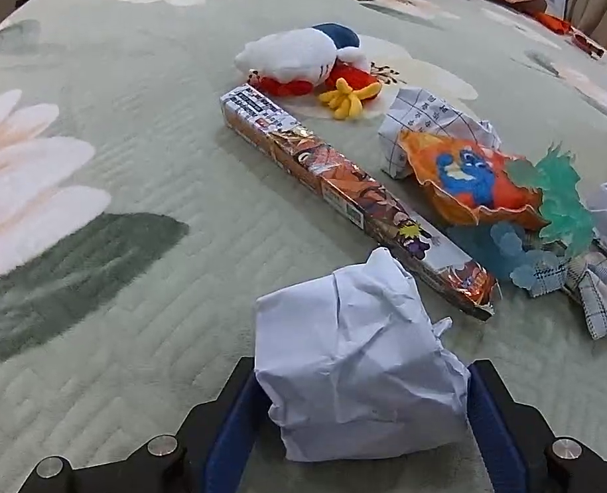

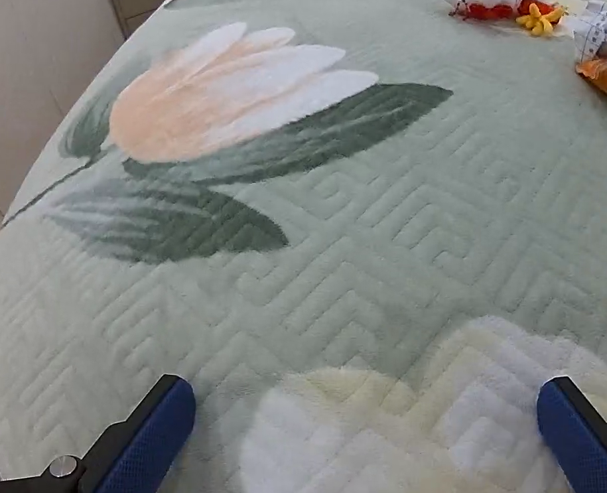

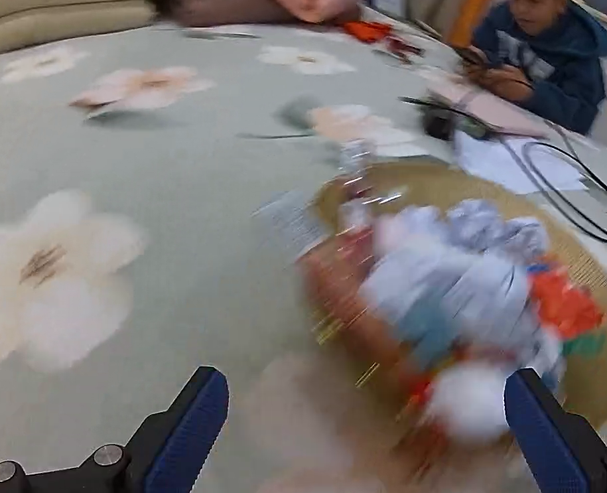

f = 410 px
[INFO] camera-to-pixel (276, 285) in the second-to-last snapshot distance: 5.1 inches.
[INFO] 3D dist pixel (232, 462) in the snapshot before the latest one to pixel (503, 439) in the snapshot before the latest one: 2.8 inches.
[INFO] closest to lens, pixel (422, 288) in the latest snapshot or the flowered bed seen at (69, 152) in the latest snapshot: Pixel (422, 288) in the latest snapshot.
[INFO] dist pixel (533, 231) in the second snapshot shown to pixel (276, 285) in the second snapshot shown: 3.5 inches.
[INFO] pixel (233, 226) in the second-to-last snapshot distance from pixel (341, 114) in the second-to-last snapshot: 3.0 inches.
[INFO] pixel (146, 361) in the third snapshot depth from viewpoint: 9.8 inches.
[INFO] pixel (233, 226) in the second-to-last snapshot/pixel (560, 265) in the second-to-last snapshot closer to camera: Pixel (560, 265) in the second-to-last snapshot.
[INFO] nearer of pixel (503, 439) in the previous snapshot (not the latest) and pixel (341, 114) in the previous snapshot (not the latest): Pixel (503, 439) in the previous snapshot (not the latest).
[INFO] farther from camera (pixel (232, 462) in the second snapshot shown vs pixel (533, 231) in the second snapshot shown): Pixel (533, 231) in the second snapshot shown.
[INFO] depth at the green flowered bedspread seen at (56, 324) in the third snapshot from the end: 4.7 inches.
